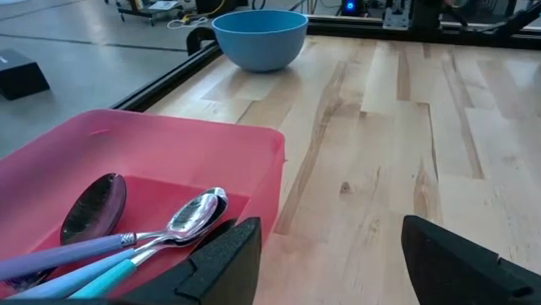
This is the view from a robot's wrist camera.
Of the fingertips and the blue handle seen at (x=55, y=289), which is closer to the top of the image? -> The fingertips.
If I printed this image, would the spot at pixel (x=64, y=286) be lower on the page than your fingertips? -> Yes.
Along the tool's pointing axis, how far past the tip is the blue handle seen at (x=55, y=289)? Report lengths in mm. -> 60mm.
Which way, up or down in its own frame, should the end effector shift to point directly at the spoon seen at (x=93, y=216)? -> Down.
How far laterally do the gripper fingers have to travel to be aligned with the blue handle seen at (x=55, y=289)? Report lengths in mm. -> 158mm to the left.
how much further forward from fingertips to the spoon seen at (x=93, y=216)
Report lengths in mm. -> 121mm.
